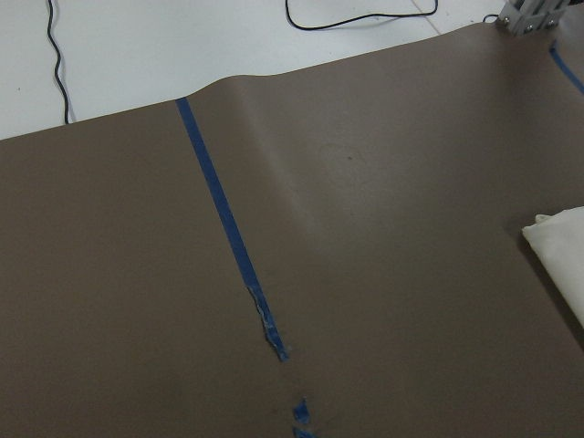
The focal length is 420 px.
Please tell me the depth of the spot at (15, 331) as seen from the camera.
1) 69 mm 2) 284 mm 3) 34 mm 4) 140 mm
2) 284 mm

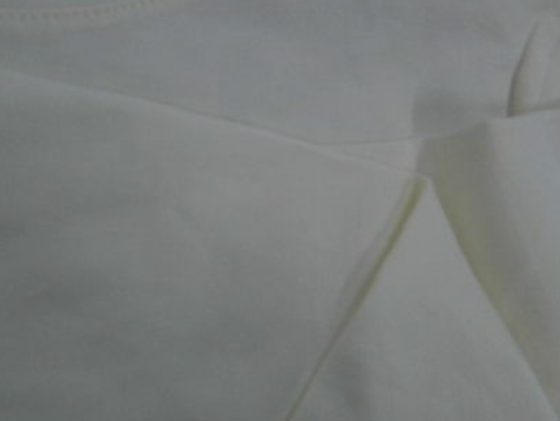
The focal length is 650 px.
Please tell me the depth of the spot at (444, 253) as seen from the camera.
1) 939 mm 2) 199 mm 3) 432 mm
2) 199 mm

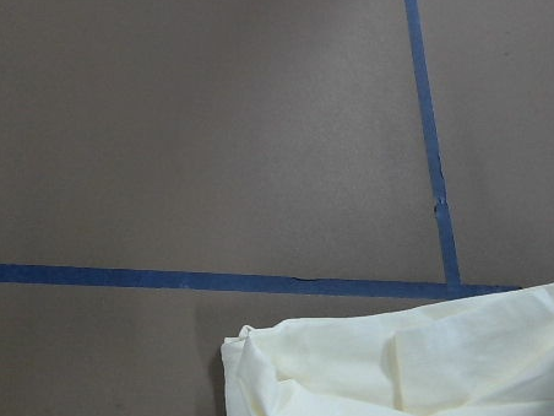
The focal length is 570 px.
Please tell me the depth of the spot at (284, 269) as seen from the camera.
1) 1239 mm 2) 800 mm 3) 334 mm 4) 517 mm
3) 334 mm

